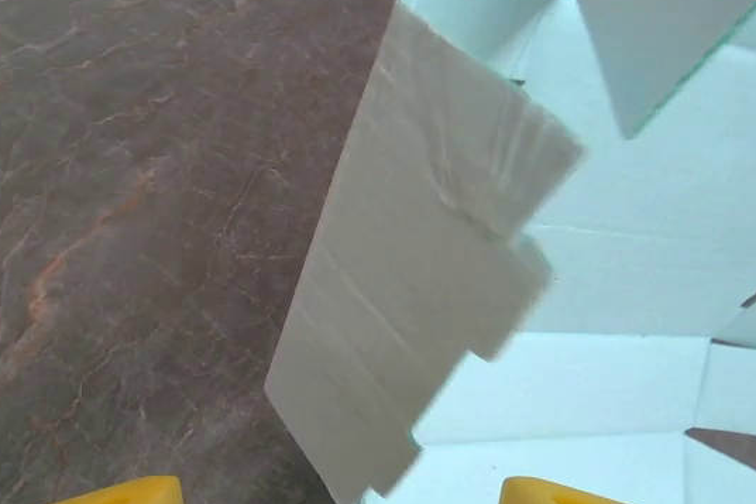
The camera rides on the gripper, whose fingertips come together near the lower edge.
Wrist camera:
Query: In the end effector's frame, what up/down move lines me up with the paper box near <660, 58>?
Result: You'd move 6.8 cm up.
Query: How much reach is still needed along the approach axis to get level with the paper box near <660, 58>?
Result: It's 1.8 cm.
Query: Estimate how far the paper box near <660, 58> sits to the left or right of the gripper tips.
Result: Just about 4.6 cm to the right.
